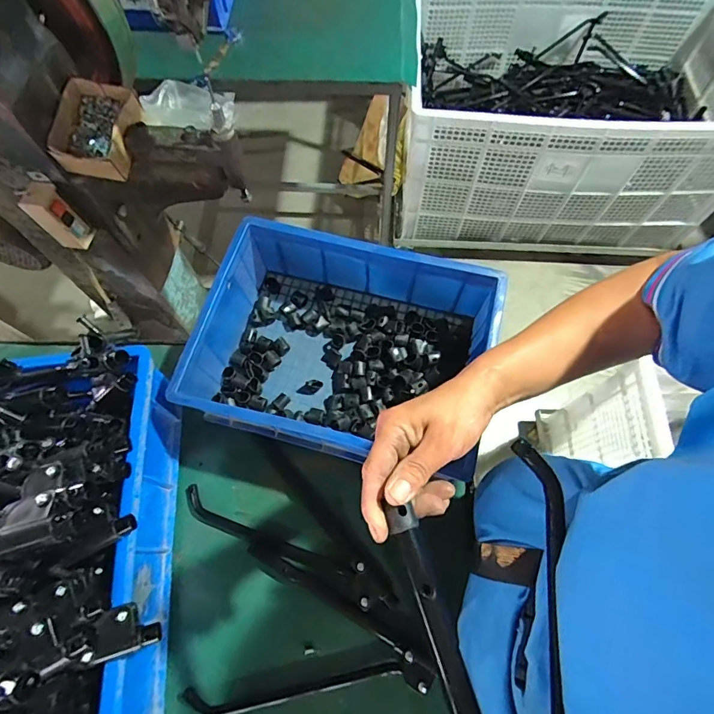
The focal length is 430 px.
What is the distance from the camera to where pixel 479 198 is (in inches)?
57.20

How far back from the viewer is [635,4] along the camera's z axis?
1.346m

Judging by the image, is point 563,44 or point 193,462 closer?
point 193,462

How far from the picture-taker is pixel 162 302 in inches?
42.07

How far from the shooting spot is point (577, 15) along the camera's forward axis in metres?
1.452

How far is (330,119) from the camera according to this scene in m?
2.163

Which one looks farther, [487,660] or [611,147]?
[611,147]

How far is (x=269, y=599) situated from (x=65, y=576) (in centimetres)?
25.7

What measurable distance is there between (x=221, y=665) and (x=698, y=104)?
1.967 metres

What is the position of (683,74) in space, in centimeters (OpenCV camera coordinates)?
(107.2, -92.8, 142.3)

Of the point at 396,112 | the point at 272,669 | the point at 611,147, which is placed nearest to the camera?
the point at 272,669

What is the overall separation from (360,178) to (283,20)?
0.709 metres

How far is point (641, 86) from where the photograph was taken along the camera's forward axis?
4.797ft

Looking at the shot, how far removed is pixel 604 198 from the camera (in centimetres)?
136.2

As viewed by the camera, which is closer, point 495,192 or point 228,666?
point 228,666

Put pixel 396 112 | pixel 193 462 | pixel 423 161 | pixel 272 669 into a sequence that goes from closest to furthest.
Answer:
1. pixel 272 669
2. pixel 193 462
3. pixel 396 112
4. pixel 423 161

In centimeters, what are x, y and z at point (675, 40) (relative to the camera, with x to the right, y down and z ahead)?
(103.4, -102.8, 140.7)

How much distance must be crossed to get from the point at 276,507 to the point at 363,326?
12.60 inches

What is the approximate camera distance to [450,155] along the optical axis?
1321 millimetres

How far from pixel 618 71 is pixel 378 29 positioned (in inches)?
39.78

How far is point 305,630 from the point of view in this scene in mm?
586

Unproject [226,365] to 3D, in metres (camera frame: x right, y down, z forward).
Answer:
(-0.215, 0.014, 0.711)

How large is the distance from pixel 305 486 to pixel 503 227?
1.268m
